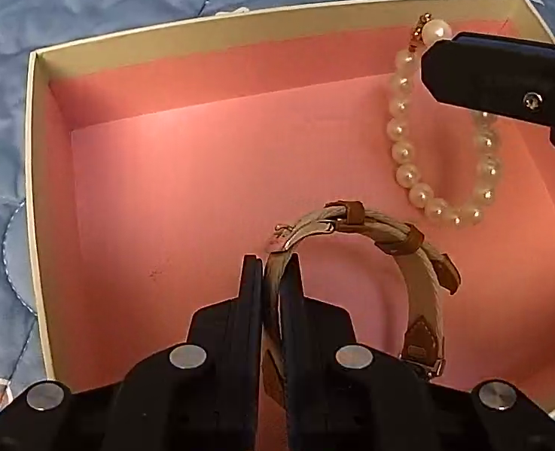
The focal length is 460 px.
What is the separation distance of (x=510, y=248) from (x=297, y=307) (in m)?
0.12

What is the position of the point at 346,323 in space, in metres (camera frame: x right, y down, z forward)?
(0.015, 0.021, 0.097)

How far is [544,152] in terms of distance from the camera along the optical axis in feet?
0.60

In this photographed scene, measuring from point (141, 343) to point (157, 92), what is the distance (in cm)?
9.1

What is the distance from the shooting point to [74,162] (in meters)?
0.17

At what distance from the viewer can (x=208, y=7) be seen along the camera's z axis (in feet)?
0.65

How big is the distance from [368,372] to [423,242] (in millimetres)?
69

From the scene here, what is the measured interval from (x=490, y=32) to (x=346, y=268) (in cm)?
12.4

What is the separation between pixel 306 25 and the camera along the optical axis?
0.496 feet

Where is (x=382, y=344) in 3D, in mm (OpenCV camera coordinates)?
(37, 43, 158)

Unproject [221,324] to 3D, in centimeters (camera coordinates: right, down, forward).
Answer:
(-1.2, 2.2, 9.8)

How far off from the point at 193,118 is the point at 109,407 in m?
0.12

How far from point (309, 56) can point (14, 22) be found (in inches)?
5.56

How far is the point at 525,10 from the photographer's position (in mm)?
163

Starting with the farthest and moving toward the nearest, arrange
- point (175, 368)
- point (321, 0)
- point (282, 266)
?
point (321, 0), point (282, 266), point (175, 368)

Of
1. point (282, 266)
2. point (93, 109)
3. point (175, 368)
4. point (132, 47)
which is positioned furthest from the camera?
point (93, 109)

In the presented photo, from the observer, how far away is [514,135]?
195 mm

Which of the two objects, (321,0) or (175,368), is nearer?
(175,368)

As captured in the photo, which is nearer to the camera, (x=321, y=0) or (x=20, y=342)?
(x=20, y=342)

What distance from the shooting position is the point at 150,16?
0.19 m

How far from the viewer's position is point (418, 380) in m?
0.08

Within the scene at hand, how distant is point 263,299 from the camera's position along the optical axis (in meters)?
0.11

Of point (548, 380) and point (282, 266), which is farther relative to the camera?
point (548, 380)
